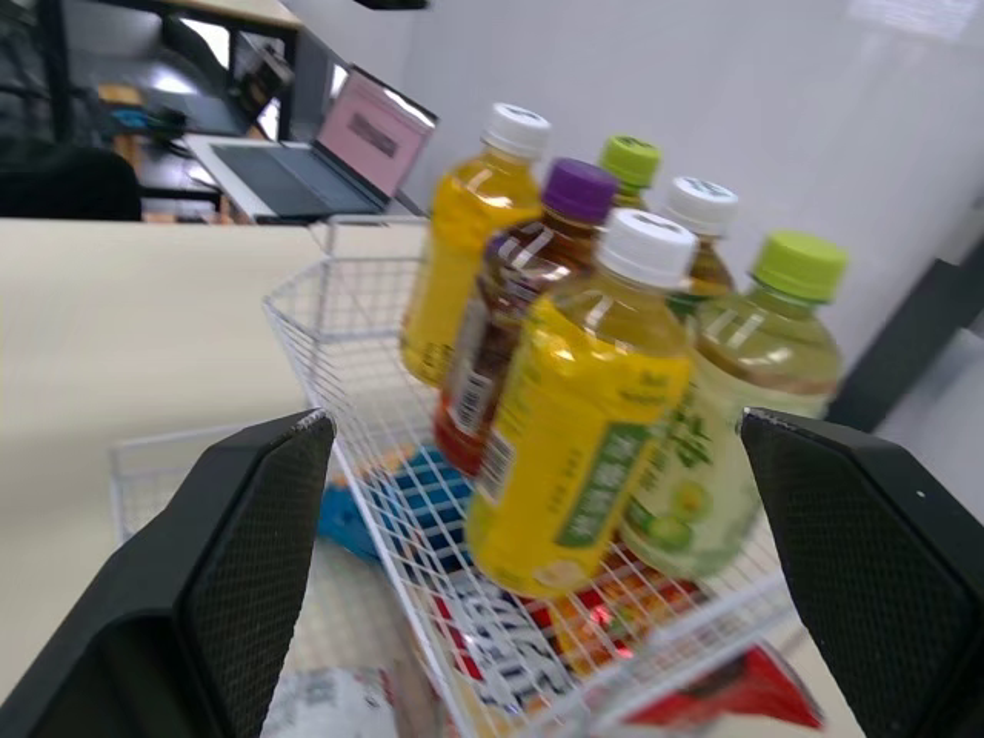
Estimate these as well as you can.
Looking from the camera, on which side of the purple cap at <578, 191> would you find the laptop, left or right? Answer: left
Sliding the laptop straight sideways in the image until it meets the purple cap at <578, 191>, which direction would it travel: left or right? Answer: right
